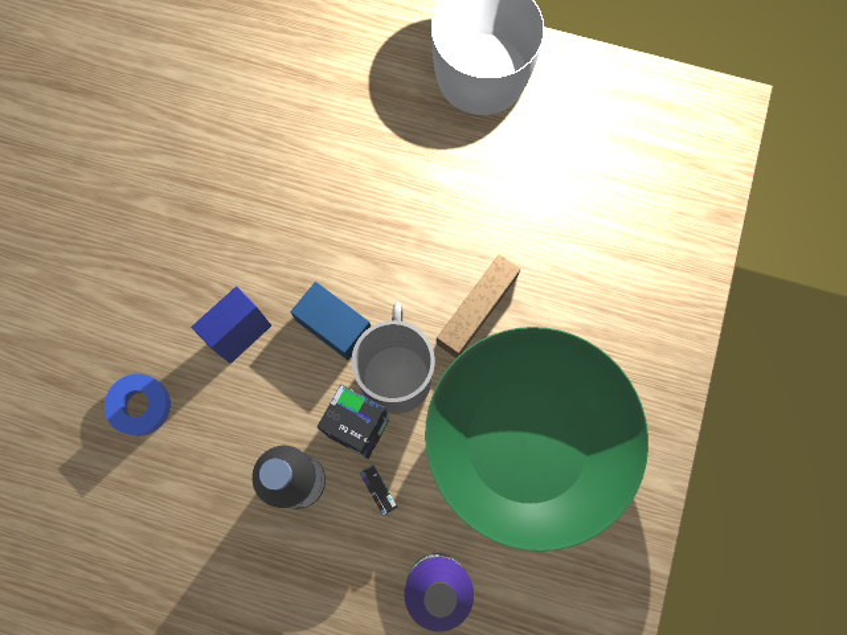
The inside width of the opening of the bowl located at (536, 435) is 24 centimetres.
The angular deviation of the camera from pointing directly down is 14 degrees.
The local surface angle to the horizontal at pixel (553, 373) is 41 degrees.
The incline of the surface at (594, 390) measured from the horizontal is 46 degrees.
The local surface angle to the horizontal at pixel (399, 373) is 0 degrees.
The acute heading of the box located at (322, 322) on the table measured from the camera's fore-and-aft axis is 53 degrees.
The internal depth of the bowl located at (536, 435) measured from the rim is 7 centimetres.
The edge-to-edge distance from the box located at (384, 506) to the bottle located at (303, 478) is 4 centimetres.
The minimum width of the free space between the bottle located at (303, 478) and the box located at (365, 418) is 3 centimetres.
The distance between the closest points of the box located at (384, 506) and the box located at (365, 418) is 1 centimetre.
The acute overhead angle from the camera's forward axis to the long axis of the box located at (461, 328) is 36 degrees.
